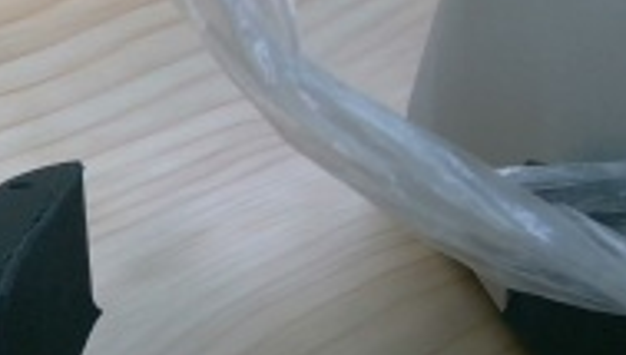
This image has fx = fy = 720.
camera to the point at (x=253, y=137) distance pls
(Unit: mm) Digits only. 159
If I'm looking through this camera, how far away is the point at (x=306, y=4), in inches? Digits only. 7.2
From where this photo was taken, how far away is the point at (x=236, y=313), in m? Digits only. 0.136
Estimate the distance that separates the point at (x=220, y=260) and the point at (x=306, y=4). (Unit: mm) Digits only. 74
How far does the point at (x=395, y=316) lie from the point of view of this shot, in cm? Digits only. 14.0
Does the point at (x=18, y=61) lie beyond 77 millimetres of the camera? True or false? True
